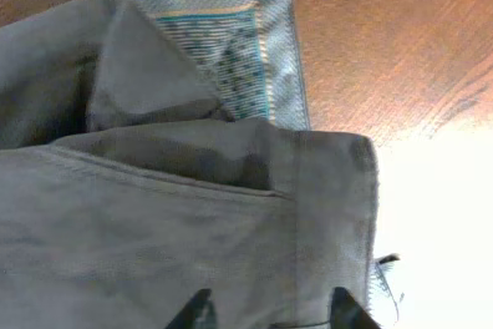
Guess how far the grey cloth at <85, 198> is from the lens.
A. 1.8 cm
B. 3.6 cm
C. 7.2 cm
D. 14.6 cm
D.
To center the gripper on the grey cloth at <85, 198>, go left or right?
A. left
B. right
A.
